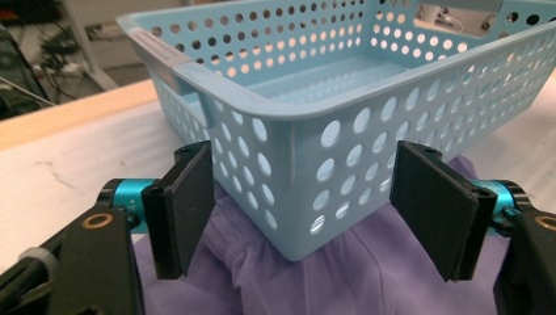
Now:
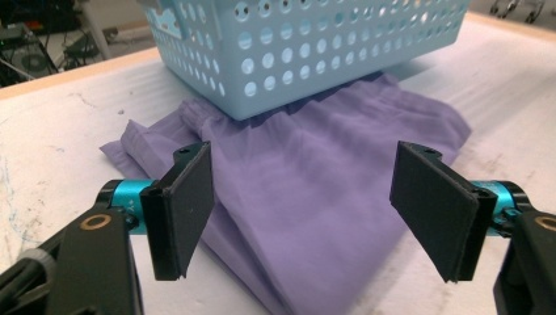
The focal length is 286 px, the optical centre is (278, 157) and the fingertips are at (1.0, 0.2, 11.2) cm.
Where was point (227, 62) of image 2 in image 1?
[294, 200]
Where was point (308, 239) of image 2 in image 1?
out of view
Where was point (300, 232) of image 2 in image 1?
out of view
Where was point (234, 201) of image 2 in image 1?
out of view
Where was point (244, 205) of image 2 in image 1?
out of view
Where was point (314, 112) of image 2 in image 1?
[377, 220]
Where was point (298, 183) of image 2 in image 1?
out of view
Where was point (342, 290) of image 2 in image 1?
out of view
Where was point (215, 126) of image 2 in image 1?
[257, 266]
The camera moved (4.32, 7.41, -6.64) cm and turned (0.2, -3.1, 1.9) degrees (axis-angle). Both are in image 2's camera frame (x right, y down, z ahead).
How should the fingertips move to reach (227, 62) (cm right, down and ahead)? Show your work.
Same point in image 1: (294, 200)
Lens distortion: small
Without the rotation = (294, 200) rotated by (-0.2, 3.1, -1.9) degrees = (311, 200)
Shift in y = 200 - 62 = 138 px
Pixels from centre = 200 - 157 = 43 px
Depth = (focal length * move down - pixels from centre * move ahead) / shift = (286 * 7.41 - 43 * (-6.64)) / 138 = (2119.26 - (-285.52)) / 138 = 2404.78 / 138 = 17.4 cm
Right of the camera = (x - centre x) * depth / focal length = (227 - 278) * 17.4 / 286 = -3.1 cm
Down from the camera = (y - centre y) * depth / focal length = (62 - 157) * 17.4 / 286 = -5.8 cm
From the fingertips = (right, down, depth) - fingertips = (-3.1, -5.8, 17.4) - (1.0, 0.2, 11.2) = (-4.1, -6.0, 6.2) cm
Between the fingers? no
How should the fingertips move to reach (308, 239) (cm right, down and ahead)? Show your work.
Same point in image 1: out of view, so can't triangulate
Depth ≈ 15.4 cm
Right of the camera = (x - centre x) * depth / focal length = (308 - 278) * 15.4 / 286 = 1.6 cm
Down from the camera = (y - centre y) * depth / focal length = (239 - 157) * 15.4 / 286 = 4.4 cm
From the fingertips = (right, down, depth) - fingertips = (1.6, 4.4, 15.4) - (1.0, 0.2, 11.2) = (0.6, 4.2, 4.2) cm
Between the fingers? no
